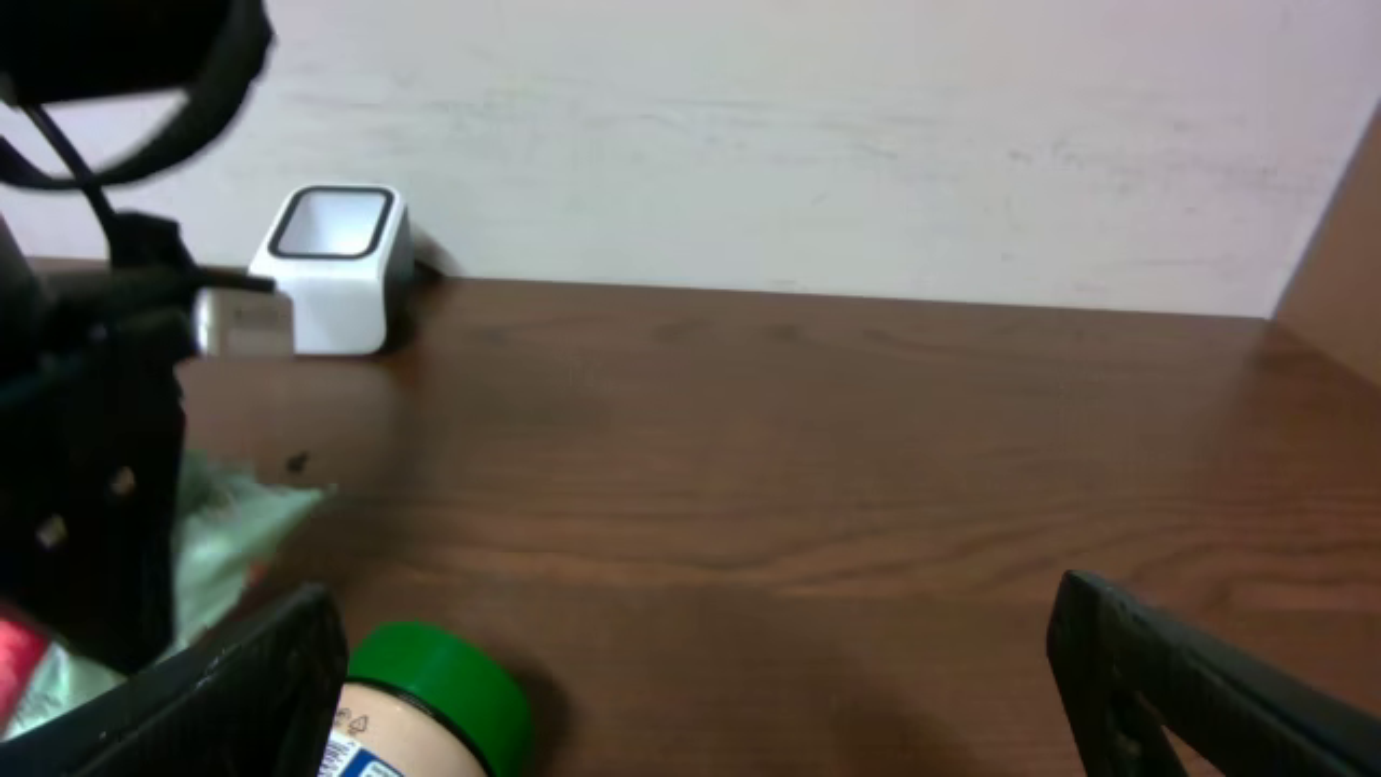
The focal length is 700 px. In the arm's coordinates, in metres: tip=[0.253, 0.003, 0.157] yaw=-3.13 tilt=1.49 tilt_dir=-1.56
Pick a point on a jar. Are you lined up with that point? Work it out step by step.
Jar: pixel (434, 719)
Going straight down, the gripper lands: below the image
Offset right in the image ~ -0.066 m
Offset up in the image ~ 0.058 m
Image right, in the arm's axes = (cos(yaw), sin(yaw)) = (cos(-3.13), sin(-3.13)) = (-1.000, -0.012)
Image up, in the arm's axes = (-sin(yaw), cos(yaw)) = (0.012, -1.000)
Move = offset right * image right + offset up * image up = -0.066 * (-1.000, -0.012) + 0.058 * (0.012, -1.000) = (0.067, -0.057) m
New position = tip + move = (0.253, 0.003) + (0.067, -0.057) = (0.320, -0.054) m
Distance to move = sqrt(0.067**2 + (-0.057)**2) = 0.088 m
Lined up (within 0.02 m)? 0.088 >= 0.02, so no
